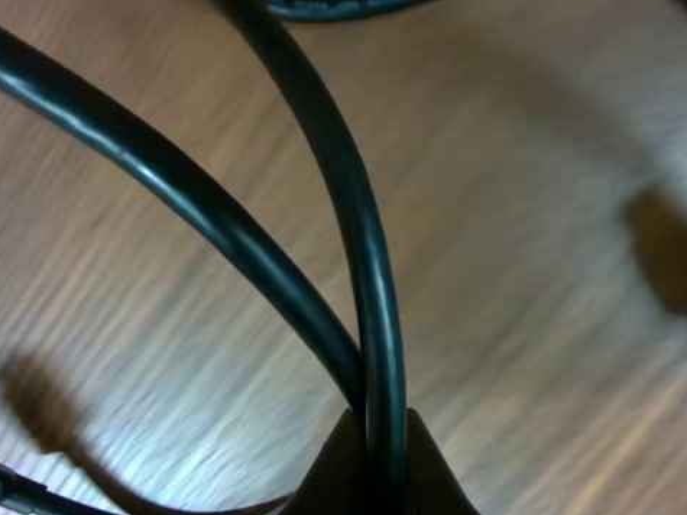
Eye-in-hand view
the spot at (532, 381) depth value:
12 cm
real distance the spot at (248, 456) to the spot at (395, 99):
10 cm
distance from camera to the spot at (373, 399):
7 cm
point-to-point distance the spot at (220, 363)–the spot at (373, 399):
7 cm
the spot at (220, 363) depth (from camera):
13 cm
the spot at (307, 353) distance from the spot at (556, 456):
7 cm
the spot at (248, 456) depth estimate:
13 cm
